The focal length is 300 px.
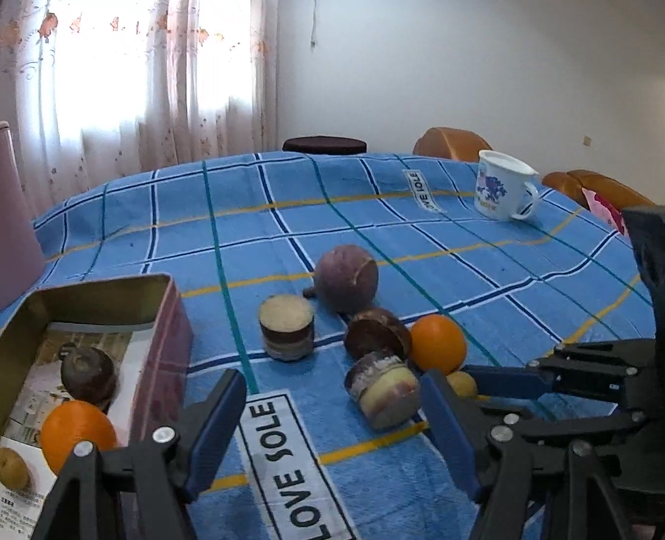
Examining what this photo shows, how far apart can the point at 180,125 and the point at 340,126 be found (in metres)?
1.459

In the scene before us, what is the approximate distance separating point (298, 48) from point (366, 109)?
803 millimetres

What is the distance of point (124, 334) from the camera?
0.183m

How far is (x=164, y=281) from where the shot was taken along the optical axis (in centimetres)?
17.6

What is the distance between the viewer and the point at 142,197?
0.343m

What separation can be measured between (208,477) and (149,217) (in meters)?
0.364

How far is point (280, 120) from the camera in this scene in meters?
2.355

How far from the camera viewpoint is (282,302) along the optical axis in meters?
0.185

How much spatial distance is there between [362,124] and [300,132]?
525 millimetres

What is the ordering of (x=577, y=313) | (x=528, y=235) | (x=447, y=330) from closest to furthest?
(x=447, y=330) < (x=577, y=313) < (x=528, y=235)

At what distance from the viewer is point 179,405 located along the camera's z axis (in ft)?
0.461

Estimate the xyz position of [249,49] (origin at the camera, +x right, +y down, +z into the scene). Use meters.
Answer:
(-0.577, -1.568, 1.647)

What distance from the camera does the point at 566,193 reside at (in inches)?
73.52

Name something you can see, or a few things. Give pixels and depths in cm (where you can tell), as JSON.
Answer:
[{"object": "kiwi", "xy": [14, 469]}, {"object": "pink tin box", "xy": [171, 324], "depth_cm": 15.4}, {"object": "dark fruit", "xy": [87, 373], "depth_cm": 12.6}]

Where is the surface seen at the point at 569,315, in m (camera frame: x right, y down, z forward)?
(0.230, 0.038, 0.222)

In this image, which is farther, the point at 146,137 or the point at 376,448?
the point at 146,137

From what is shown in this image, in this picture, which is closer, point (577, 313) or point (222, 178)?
point (577, 313)

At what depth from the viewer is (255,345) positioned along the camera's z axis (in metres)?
0.190
